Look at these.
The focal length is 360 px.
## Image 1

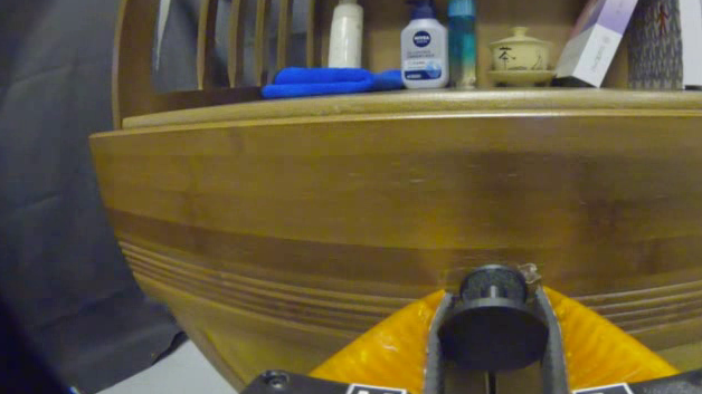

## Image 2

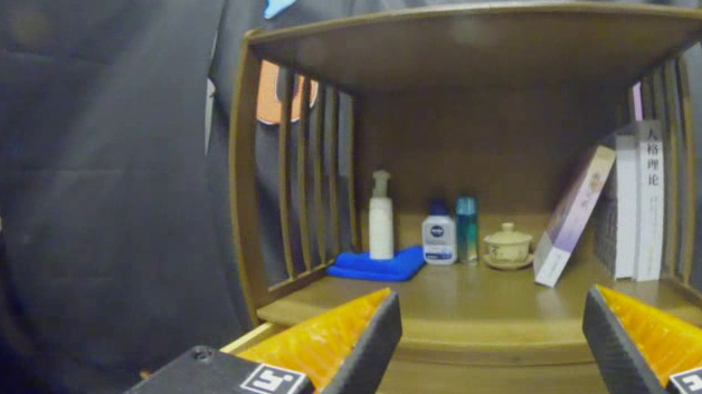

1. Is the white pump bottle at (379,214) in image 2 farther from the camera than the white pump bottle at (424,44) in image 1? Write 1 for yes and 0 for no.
1
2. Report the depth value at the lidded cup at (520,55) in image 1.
334 mm
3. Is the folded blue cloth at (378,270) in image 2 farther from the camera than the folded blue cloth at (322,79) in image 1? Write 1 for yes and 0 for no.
1
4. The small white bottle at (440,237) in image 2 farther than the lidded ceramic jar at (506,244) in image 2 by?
87 mm
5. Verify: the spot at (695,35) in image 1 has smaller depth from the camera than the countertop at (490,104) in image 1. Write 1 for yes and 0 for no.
0
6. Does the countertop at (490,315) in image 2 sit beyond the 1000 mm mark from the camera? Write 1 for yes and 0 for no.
0
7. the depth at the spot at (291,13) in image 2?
1148 mm
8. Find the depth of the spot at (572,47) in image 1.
301 mm
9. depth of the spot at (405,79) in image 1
435 mm
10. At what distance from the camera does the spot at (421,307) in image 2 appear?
444 mm
